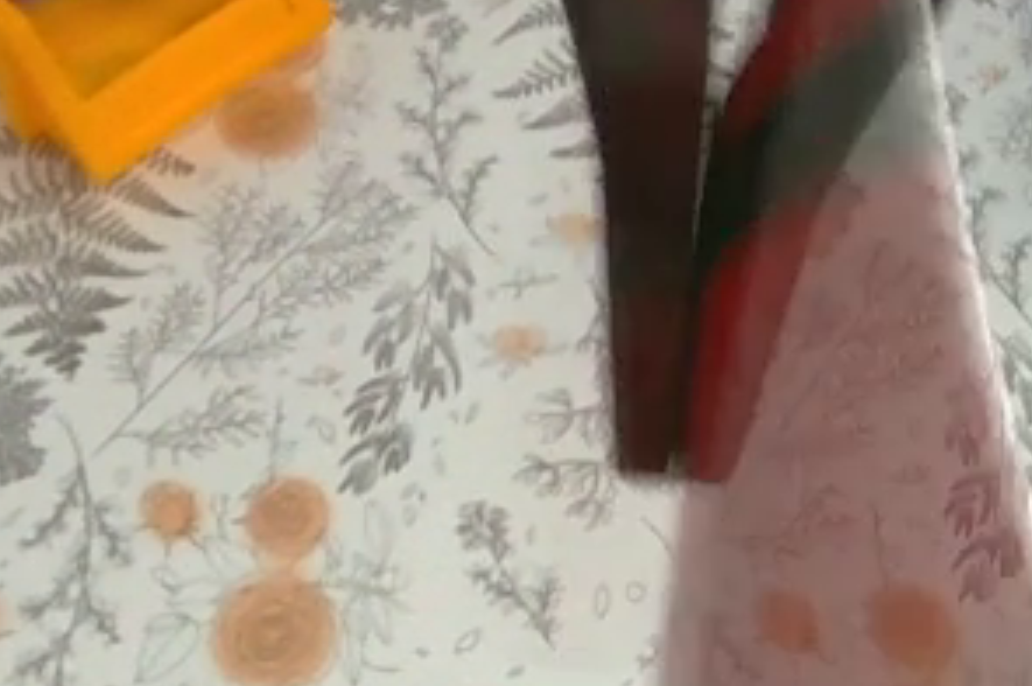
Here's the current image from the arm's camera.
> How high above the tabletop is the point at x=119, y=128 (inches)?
1.2 inches
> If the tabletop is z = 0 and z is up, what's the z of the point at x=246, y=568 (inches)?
0.0 inches
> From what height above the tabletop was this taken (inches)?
18.0 inches
